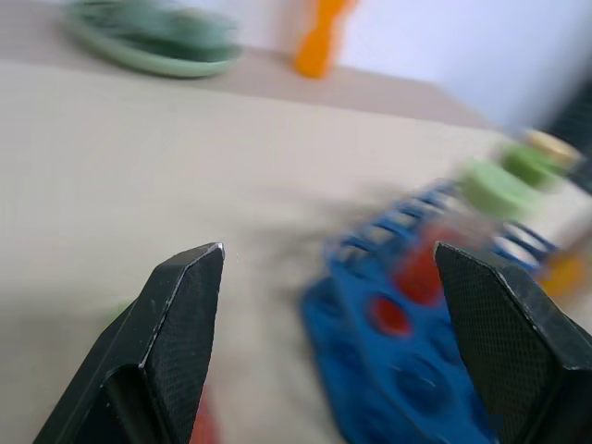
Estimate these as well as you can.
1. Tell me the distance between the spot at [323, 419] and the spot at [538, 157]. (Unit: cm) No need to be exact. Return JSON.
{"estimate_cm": 18}
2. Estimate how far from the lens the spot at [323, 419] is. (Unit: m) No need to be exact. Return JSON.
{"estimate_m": 0.18}
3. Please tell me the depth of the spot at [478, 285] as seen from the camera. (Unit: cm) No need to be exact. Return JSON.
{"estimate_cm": 8}
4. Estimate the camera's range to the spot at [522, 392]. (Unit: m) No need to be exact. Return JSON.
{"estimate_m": 0.07}
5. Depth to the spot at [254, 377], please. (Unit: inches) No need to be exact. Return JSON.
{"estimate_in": 7}
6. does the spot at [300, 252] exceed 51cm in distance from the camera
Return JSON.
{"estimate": false}
